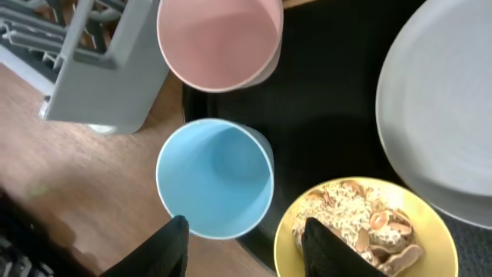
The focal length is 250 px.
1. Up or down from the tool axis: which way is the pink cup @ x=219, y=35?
up
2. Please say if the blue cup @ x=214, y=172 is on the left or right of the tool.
left
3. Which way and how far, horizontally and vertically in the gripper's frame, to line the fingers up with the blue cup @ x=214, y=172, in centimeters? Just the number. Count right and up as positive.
-2.8, -5.1
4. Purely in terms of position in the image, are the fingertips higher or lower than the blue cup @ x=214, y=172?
lower
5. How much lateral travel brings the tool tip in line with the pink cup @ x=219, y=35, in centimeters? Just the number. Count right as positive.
-2.1
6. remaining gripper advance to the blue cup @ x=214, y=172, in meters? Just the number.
0.120
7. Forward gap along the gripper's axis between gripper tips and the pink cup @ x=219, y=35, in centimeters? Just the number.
15.4
